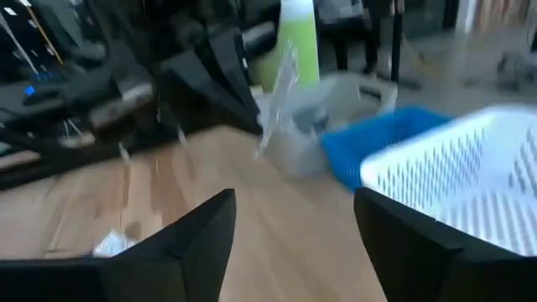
<question>The white basket at x=457, y=172: left or right of the hand? Reply in plain English.</question>
<answer>With respect to the fingers, the white basket at x=457, y=172 is located on the right.</answer>
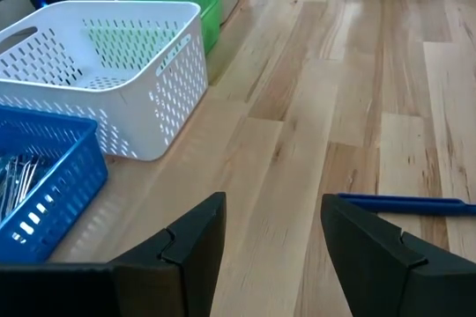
<question>The blue basket at x=6, y=130: left or right of the hand? Reply in plain English.</question>
<answer>With respect to the fingers, the blue basket at x=6, y=130 is located on the left.</answer>
